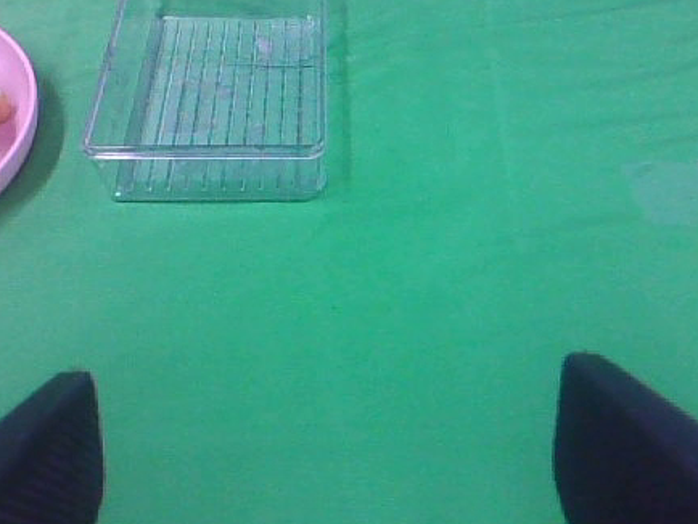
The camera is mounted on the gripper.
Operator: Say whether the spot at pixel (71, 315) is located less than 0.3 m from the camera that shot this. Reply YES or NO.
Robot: NO
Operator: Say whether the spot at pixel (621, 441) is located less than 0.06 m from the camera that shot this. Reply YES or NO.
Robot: NO
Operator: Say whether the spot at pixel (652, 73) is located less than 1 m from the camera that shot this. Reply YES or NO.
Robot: YES
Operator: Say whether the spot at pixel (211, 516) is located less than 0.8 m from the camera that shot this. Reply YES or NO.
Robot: YES
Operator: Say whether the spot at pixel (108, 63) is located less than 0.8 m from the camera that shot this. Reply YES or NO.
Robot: YES
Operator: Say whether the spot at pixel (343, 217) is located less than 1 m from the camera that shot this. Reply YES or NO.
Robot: YES
